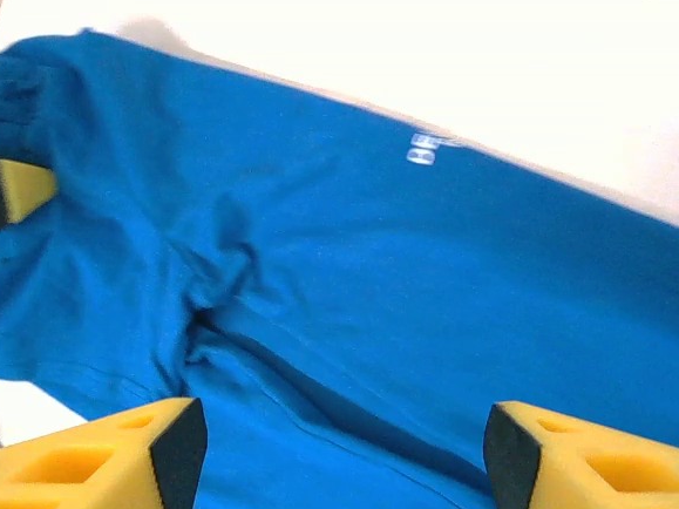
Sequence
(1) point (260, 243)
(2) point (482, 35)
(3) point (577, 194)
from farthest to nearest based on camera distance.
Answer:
(1) point (260, 243) → (2) point (482, 35) → (3) point (577, 194)

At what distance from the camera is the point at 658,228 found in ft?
0.521

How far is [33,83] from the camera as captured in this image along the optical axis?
0.935ft

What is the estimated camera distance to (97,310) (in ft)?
0.920

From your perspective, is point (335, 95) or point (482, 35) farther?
point (335, 95)

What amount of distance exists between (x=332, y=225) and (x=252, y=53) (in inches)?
5.08

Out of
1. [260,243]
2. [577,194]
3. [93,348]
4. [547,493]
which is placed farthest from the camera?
[93,348]

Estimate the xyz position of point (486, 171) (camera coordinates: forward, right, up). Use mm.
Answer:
(192, 61, 34)

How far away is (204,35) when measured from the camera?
30.3cm

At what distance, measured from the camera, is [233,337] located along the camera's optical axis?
24.7 cm

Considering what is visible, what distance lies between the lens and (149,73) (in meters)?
0.288

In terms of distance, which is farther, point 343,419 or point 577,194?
point 343,419

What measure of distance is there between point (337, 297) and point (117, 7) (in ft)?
1.026

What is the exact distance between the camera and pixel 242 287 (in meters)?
0.242

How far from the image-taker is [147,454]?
0.069 meters

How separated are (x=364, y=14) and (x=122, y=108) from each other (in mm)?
157

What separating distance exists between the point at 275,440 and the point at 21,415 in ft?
0.865

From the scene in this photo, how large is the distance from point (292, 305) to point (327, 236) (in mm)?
39

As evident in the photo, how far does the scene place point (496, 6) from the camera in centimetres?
20.3

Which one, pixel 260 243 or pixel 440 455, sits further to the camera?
pixel 260 243

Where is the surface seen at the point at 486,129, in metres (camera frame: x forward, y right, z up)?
(0.198, 0.063, 0.054)

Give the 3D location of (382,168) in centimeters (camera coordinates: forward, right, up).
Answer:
(21.7, 2.0, 4.0)

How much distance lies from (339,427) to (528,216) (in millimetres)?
125
